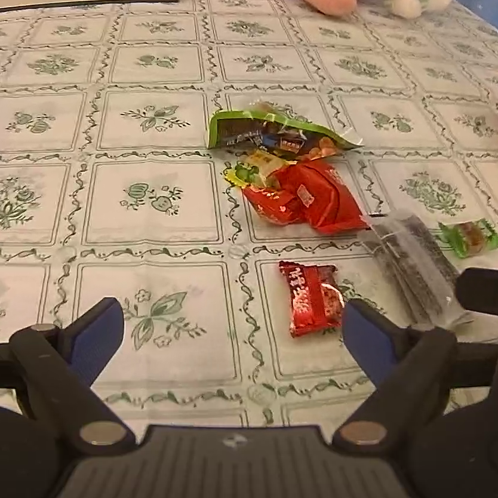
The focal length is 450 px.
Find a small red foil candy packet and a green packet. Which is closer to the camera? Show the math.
Small red foil candy packet: pixel (316, 300), depth ≈ 22.3 cm
Green packet: pixel (283, 136), depth ≈ 30.6 cm
Comparison: 22.3 < 30.6
Closer to the camera: small red foil candy packet
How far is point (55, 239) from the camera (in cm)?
25.1
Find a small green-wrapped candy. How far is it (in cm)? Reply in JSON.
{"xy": [466, 238], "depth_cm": 26.3}
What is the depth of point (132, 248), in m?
0.253
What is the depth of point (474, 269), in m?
0.177
